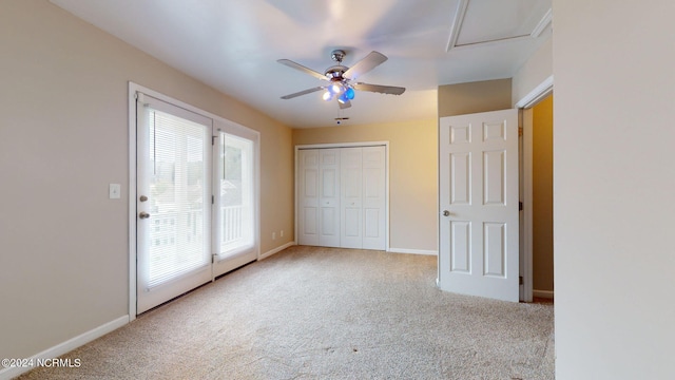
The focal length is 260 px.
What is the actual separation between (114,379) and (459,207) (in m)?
3.19

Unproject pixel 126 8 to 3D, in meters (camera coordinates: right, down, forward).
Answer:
(-1.48, -1.27, 1.84)

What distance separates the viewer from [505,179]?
9.00ft

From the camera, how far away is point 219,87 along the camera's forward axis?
3238 mm

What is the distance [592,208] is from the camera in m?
0.67

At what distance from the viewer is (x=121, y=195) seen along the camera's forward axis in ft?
7.34

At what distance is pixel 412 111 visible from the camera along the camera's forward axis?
4.20 m

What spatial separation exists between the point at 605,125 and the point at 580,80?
172mm

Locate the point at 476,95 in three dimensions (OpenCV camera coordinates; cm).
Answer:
(160, -109, 303)

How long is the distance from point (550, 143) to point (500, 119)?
627 millimetres

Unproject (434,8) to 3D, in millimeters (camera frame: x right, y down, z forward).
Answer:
(662, -1240, 1799)

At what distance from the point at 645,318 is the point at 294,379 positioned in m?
1.66

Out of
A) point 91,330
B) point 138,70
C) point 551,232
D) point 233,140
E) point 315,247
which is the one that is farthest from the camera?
point 315,247

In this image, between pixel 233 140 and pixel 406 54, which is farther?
pixel 233 140

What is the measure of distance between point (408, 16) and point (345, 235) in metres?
3.96

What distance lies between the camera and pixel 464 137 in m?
2.91

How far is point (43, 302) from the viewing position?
1.75 meters

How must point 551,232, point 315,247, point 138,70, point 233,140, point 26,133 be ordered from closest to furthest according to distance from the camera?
point 26,133 < point 138,70 < point 551,232 < point 233,140 < point 315,247

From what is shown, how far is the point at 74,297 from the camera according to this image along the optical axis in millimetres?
1905

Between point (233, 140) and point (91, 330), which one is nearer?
point (91, 330)

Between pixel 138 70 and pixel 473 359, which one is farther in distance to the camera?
pixel 138 70

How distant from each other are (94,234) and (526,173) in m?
3.97

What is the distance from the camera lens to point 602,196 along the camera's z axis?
2.08ft
